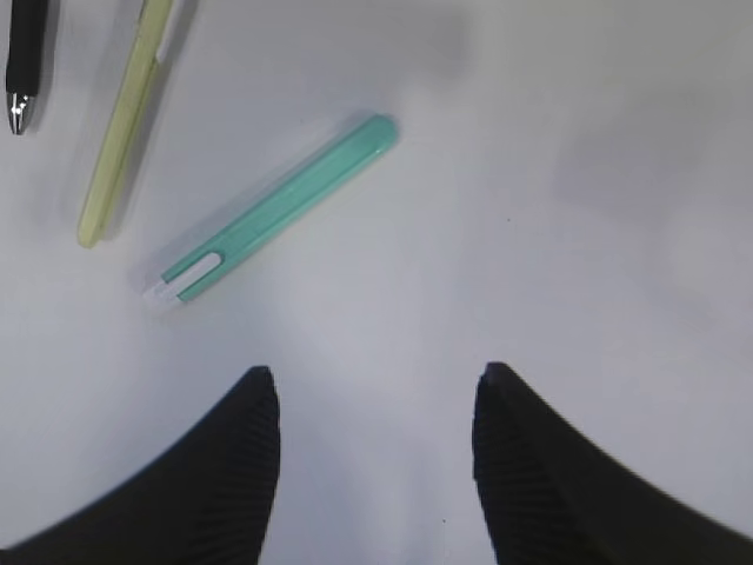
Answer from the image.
If the image were rotated by 180 degrees, would the teal knife at <277, 210> lie to the left or right of the yellow pen at <122, 123>? Answer: left
Which direction, right or left, should a viewer glance to move from the yellow pen at <122, 123> over to the teal knife at <277, 210> in this picture? Answer: right
